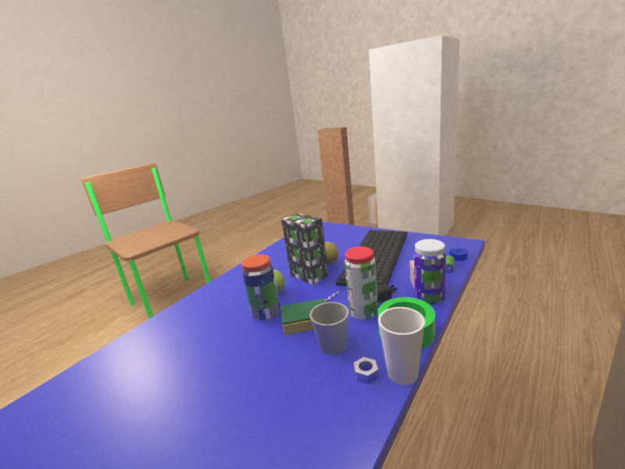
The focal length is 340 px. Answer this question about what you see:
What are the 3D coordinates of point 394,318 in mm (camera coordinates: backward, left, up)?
(-596, -141, -145)

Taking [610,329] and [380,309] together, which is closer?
[380,309]

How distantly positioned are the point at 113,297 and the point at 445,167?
2.490m

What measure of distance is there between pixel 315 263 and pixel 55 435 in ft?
1.988

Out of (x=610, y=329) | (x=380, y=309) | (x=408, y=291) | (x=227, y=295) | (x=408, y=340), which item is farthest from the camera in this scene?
(x=610, y=329)

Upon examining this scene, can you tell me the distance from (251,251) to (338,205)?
102.3cm

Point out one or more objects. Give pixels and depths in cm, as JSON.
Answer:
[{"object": "box", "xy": [305, 248], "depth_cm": 88.3}, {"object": "nut", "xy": [366, 366], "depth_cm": 61.8}, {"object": "sponge", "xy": [298, 316], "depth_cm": 74.0}, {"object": "jar", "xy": [260, 287], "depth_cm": 75.8}]

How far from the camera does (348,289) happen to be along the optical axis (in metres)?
0.740

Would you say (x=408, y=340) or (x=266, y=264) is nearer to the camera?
(x=408, y=340)

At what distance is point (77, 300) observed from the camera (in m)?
2.408

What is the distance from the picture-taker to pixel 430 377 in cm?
141.3

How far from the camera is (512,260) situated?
2.196 meters

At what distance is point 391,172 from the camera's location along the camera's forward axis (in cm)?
250.2

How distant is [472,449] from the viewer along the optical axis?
112.1 centimetres

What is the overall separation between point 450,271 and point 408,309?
364mm

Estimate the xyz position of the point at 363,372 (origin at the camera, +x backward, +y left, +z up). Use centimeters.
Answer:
(-58.8, -8.8, -23.6)

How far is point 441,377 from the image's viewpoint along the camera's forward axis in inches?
55.38

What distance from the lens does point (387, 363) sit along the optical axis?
1.910 ft
